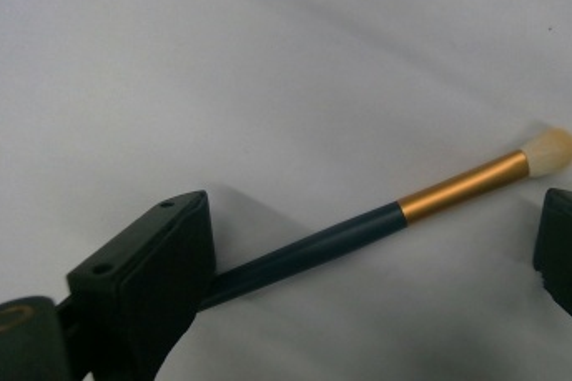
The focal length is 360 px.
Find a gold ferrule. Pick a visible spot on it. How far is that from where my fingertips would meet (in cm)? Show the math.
Where the fingertips would meet: at (368, 202), depth ≈ 11.2 cm
Gold ferrule: at (502, 170), depth ≈ 9.5 cm
Forward = object depth - fingertip depth = 9.5 - 11.2 = -1.7 cm
Right of the fingertips ≈ 3.4 cm
Down from the fingertips ≈ -0.9 cm
Straight-line distance = sqrt(forward^2 + right^2 + down^2) = sqrt((-1.7)^2 + 3.4^2 + (-0.9)^2) = 3.9 cm
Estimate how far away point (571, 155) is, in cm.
9.7
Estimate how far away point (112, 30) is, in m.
0.103
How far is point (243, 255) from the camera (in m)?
0.100
